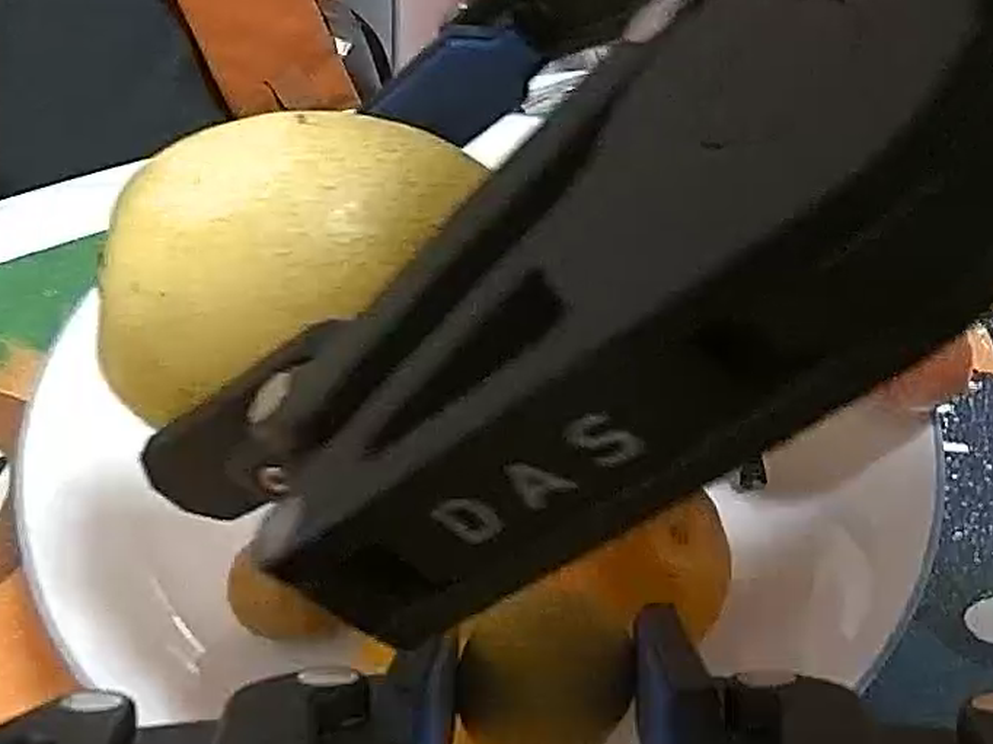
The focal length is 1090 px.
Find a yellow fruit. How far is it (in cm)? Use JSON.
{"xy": [265, 227], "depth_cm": 15.2}
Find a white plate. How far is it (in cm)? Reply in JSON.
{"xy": [127, 575], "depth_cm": 21.9}
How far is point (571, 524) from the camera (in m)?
0.097
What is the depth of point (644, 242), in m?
0.087
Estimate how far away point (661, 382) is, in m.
0.085
